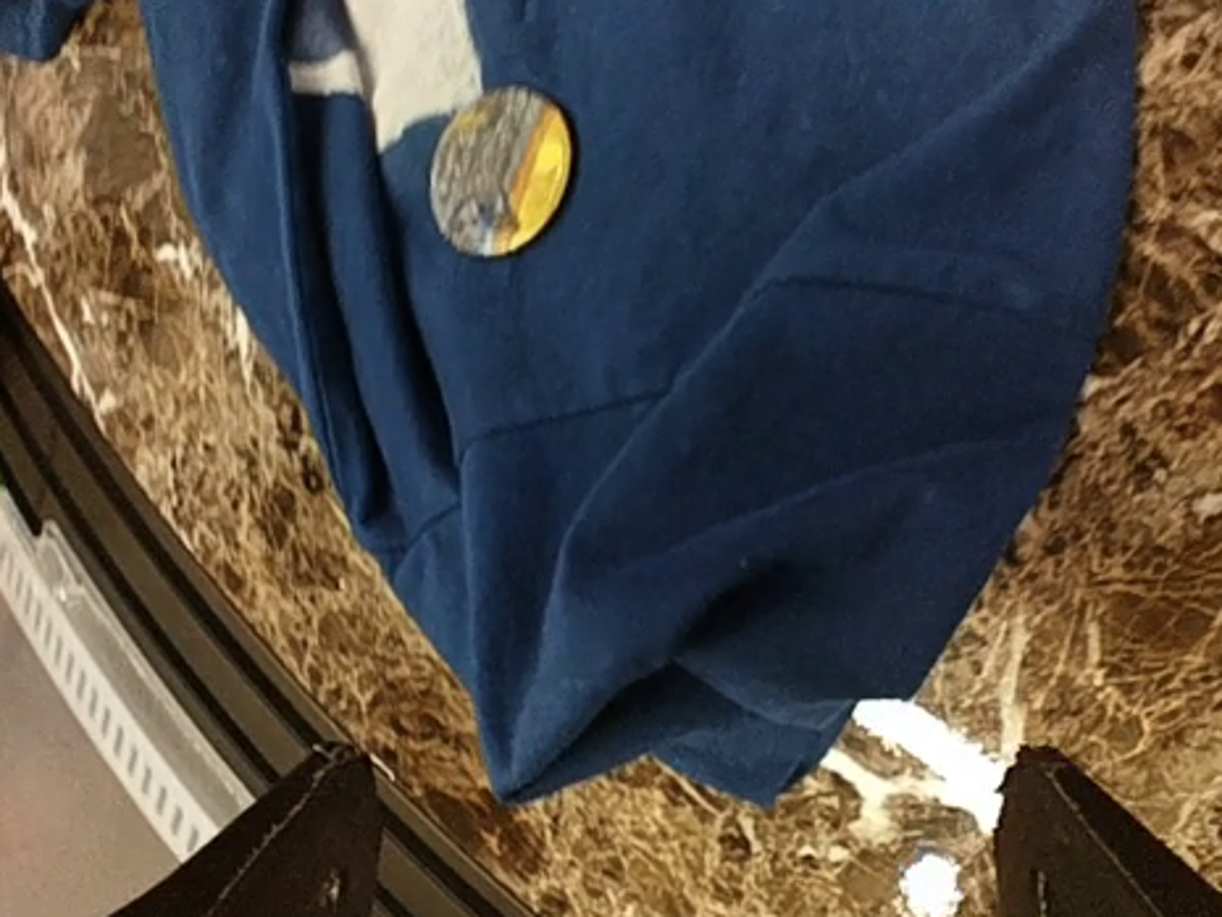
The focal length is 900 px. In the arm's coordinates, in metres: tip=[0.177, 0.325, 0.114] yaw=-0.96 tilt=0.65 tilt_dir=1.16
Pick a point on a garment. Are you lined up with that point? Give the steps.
Garment: pixel (692, 466)
Where the gripper would land, going straight down: (825, 667)
Gap right in the picture ≈ -0.022 m
Gap up in the picture ≈ 0.036 m
Picture right, in the arm's axes = (cos(yaw), sin(yaw)) = (cos(-0.96), sin(-0.96)) = (0.574, -0.819)
Picture up, in the arm's axes = (-sin(yaw), cos(yaw)) = (0.819, 0.574)
Move = gap right × picture right + gap up × picture up = -0.022 × (0.574, -0.819) + 0.036 × (0.819, 0.574) = (0.017, 0.039) m
Goal = tip + move = (0.177, 0.325) + (0.017, 0.039) = (0.194, 0.364) m
Distance to move = √(0.017² + 0.039²) = 0.043 m
Lined up (within 0.02 m)? 0.043 ≥ 0.02, so no
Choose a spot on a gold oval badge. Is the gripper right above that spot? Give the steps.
Gold oval badge: pixel (505, 151)
Where the gripper would land, going straight down: (825, 667)
Gap right in the picture ≈ -0.087 m
Gap up in the picture ≈ 0.112 m
Picture right, in the arm's axes = (cos(yaw), sin(yaw)) = (cos(-0.96), sin(-0.96)) = (0.574, -0.819)
Picture up, in the arm's axes = (-sin(yaw), cos(yaw)) = (0.819, 0.574)
Move = gap right × picture right + gap up × picture up = -0.087 × (0.574, -0.819) + 0.112 × (0.819, 0.574) = (0.042, 0.136) m
Goal = tip + move = (0.177, 0.325) + (0.042, 0.136) = (0.219, 0.461) m
Distance to move = √(0.042² + 0.136²) = 0.142 m
Lined up (within 0.02 m)? 0.142 ≥ 0.02, so no
